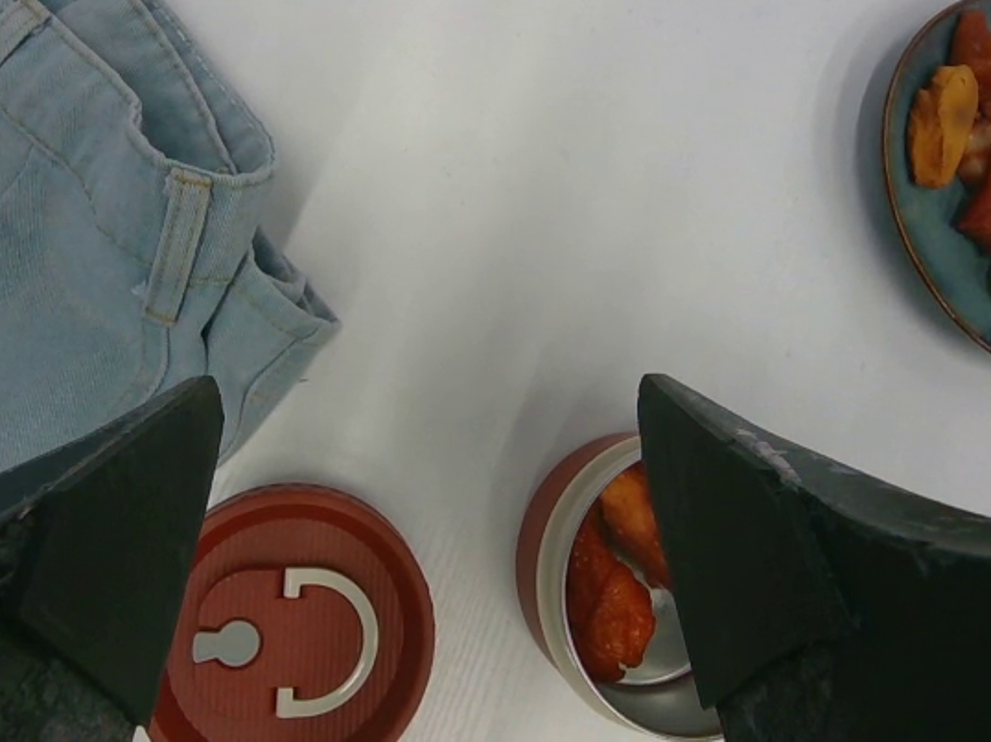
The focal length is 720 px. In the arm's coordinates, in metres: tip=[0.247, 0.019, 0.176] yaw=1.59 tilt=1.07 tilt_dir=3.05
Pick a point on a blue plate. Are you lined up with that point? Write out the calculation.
Blue plate: pixel (955, 271)
Where the gripper would land, going straight down: (352, 413)
Offset right in the image ≈ 0.303 m
Offset up in the image ≈ 0.069 m
Image right, in the arm's axes = (cos(yaw), sin(yaw)) = (cos(1.59), sin(1.59)) = (-0.019, 1.000)
Image up, in the arm's axes = (-sin(yaw), cos(yaw)) = (-1.000, -0.019)
Move = offset right × image right + offset up × image up = 0.303 × (-0.019, 1.000) + 0.069 × (-1.000, -0.019) = (-0.075, 0.302) m
Goal = tip + move = (0.247, 0.019) + (-0.075, 0.302) = (0.172, 0.321) m
Length of the move = √((-0.075)² + 0.302²) = 0.311 m
Lined up (within 0.02 m)? 0.311 ≥ 0.02, so no
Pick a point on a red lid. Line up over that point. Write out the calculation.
Red lid: pixel (304, 632)
Where the gripper would land, going straight down: (352, 413)
Offset right in the image ≈ -0.019 m
Offset up in the image ≈ -0.083 m
Image right, in the arm's axes = (cos(yaw), sin(yaw)) = (cos(1.59), sin(1.59)) = (-0.019, 1.000)
Image up, in the arm's axes = (-sin(yaw), cos(yaw)) = (-1.000, -0.019)
Move = offset right × image right + offset up × image up = -0.019 × (-0.019, 1.000) + (-0.083) × (-1.000, -0.019) = (0.083, -0.017) m
Goal = tip + move = (0.247, 0.019) + (0.083, -0.017) = (0.330, 0.002) m
Length of the move = √(0.083² + (-0.017)²) = 0.085 m
Lined up to begin with (within 0.02 m)? 0.085 ≥ 0.02, so no
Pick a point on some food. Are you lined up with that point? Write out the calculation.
Food: pixel (938, 120)
Where the gripper would land, going straight down: (352, 413)
Offset right in the image ≈ 0.288 m
Offset up in the image ≈ 0.143 m
Image right, in the arm's axes = (cos(yaw), sin(yaw)) = (cos(1.59), sin(1.59)) = (-0.019, 1.000)
Image up, in the arm's axes = (-sin(yaw), cos(yaw)) = (-1.000, -0.019)
Move = offset right × image right + offset up × image up = 0.288 × (-0.019, 1.000) + 0.143 × (-1.000, -0.019) = (-0.148, 0.285) m
Goal = tip + move = (0.247, 0.019) + (-0.148, 0.285) = (0.099, 0.304) m
Length of the move = √((-0.148)² + 0.285²) = 0.321 m
Lined up (within 0.02 m)? 0.321 ≥ 0.02, so no
